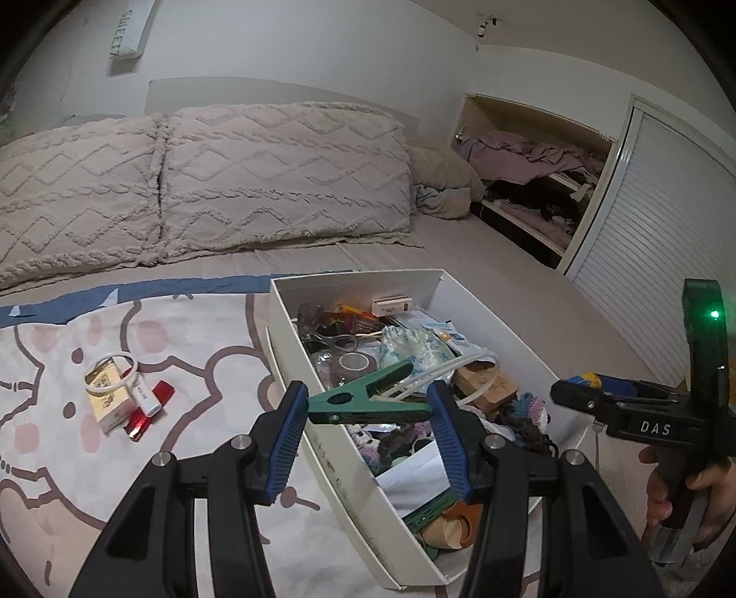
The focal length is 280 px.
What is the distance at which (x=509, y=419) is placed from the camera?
0.865 ft

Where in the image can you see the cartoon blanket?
(60, 460)

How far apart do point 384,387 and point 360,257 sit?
53.7 centimetres

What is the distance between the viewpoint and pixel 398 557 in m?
0.135

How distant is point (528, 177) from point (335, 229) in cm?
85.6

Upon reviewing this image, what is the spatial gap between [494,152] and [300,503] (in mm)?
1372

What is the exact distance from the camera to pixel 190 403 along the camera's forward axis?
0.837 ft

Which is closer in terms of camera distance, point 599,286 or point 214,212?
point 214,212

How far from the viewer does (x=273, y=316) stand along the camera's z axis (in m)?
0.287

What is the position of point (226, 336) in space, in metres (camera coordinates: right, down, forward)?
(-0.178, 0.026, 0.332)

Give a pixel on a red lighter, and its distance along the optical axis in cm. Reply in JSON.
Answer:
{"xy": [162, 393], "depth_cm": 24.7}

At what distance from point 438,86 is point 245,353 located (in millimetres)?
1404

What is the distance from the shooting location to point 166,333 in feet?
0.961

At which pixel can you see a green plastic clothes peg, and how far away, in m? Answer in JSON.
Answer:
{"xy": [363, 398], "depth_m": 0.114}

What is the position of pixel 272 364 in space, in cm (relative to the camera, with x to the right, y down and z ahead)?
(-10.9, 5.6, 31.5)

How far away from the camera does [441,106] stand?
1.075 metres

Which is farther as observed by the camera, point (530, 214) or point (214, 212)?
point (530, 214)

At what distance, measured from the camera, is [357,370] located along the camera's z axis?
266 mm

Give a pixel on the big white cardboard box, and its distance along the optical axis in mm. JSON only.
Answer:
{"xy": [290, 333], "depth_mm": 241}

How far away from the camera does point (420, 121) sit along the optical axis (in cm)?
109.9

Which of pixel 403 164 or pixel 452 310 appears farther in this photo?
pixel 403 164
